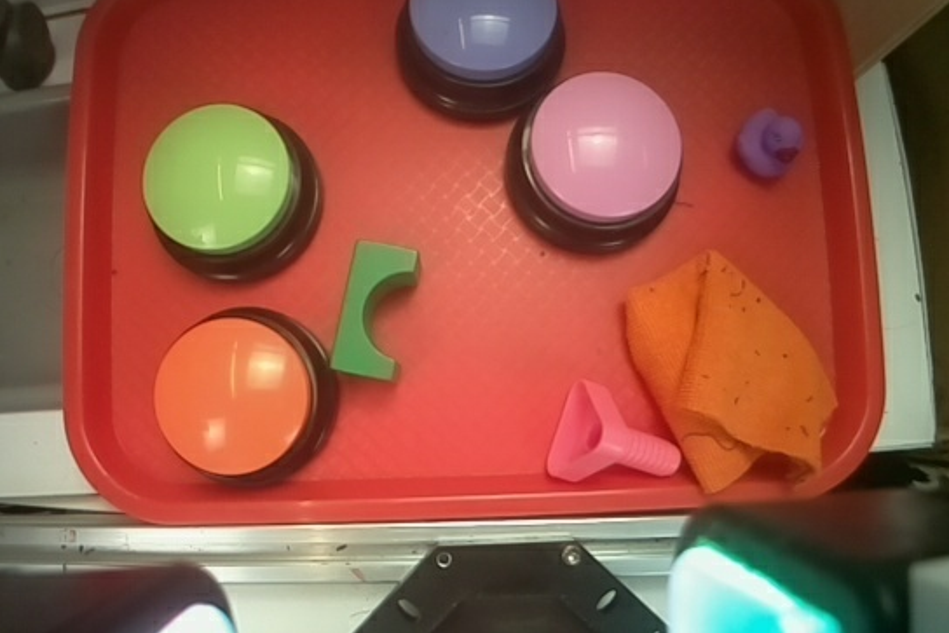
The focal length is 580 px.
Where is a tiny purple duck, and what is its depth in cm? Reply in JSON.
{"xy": [768, 143], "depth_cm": 29.0}
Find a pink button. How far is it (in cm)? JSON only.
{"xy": [597, 150], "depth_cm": 26.7}
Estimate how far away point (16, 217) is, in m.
0.307
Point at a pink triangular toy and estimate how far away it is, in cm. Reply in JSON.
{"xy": [609, 442], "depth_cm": 26.2}
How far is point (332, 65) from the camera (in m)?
0.304
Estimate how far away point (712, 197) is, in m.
0.303
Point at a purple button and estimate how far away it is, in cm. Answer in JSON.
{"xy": [480, 27], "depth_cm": 27.0}
